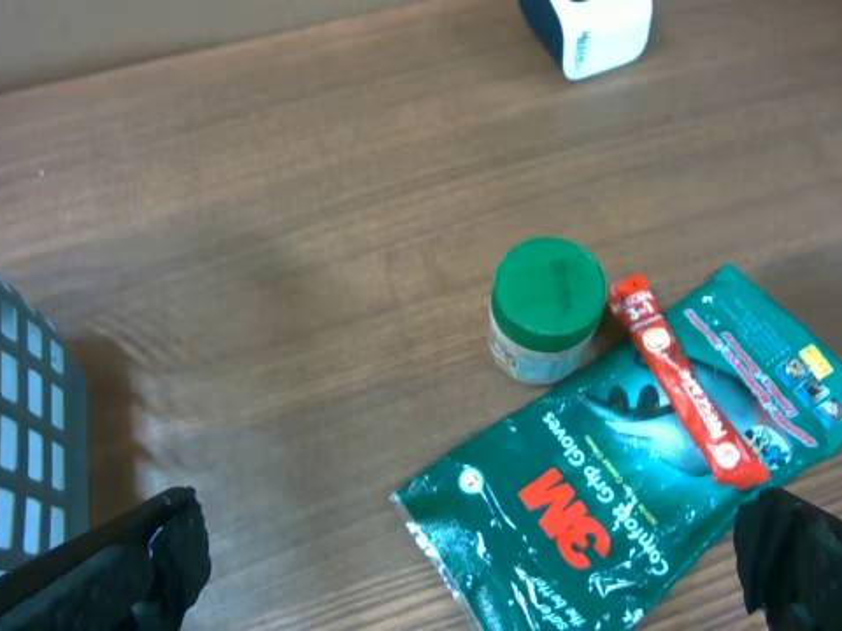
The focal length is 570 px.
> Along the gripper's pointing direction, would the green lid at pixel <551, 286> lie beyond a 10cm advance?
Yes
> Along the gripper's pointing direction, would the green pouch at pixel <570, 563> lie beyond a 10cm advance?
Yes
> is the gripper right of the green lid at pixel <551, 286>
No
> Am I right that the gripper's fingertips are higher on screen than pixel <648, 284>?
No
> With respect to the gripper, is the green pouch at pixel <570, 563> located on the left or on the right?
Right
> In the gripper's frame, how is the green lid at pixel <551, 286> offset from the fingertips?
4.1cm to the right, 5.6cm down and 23.0cm forward
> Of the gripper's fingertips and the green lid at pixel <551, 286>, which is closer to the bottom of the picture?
The gripper's fingertips
